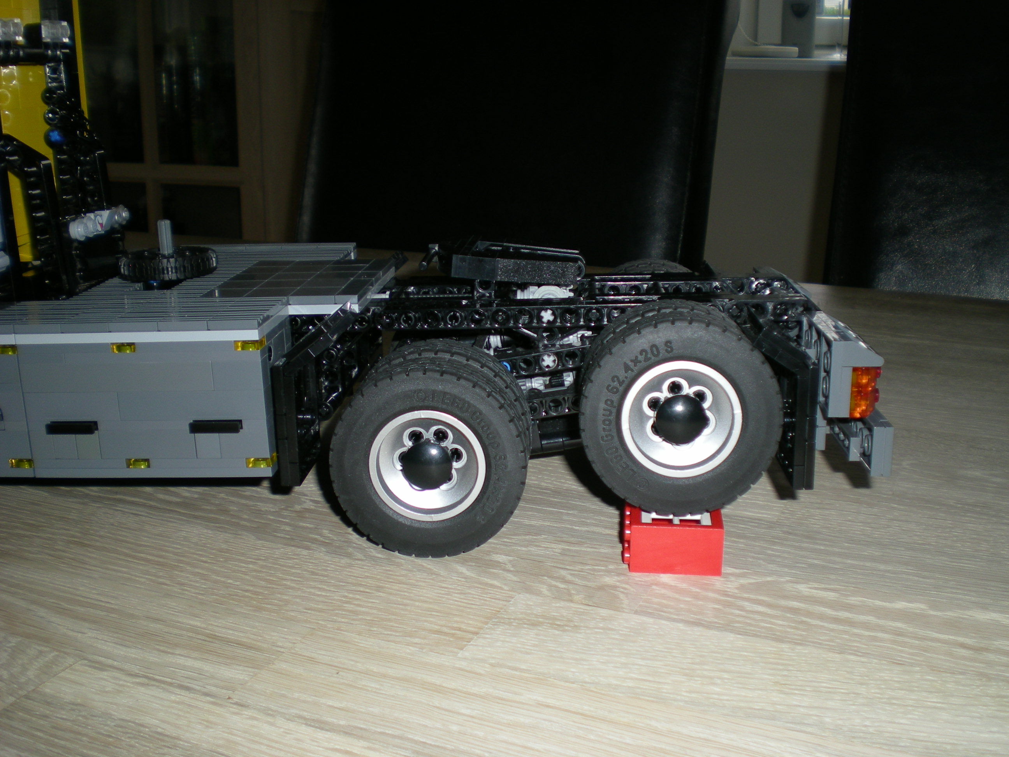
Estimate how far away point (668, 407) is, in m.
0.345
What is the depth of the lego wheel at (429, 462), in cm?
36.0
